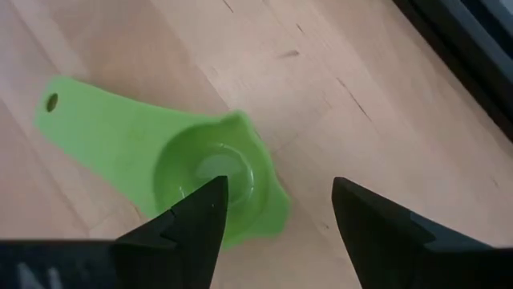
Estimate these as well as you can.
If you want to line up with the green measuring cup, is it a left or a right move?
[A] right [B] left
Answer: [B] left
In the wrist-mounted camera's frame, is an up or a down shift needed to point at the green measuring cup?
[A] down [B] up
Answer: [B] up
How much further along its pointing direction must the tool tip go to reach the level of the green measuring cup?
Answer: 0.7 centimetres.
